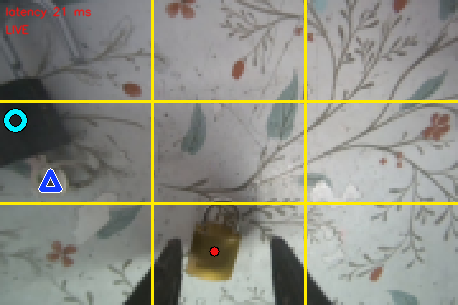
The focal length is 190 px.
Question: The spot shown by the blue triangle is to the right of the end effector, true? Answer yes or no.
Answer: No.

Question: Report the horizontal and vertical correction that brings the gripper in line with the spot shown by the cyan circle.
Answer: Move 8.5cm to the left and 5.9cm up to align with the spot shown by the cyan circle.

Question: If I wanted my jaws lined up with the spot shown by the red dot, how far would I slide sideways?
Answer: Roughly 0.6cm to the left.

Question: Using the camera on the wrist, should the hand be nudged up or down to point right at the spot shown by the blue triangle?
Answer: Head up to aim at the spot shown by the blue triangle.

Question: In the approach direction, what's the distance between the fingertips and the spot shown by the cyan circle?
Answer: About 1.3cm, forward only.

